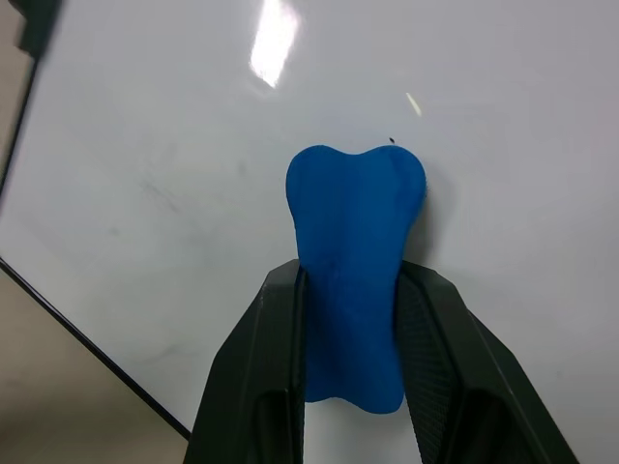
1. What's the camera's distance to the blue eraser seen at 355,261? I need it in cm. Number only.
8.6
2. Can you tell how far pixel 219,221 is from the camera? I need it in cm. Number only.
12.0
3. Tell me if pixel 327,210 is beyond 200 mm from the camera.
no
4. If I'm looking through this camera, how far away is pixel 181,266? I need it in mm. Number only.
129
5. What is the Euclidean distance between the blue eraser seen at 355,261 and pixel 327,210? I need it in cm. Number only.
1.3
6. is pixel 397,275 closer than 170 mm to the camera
yes
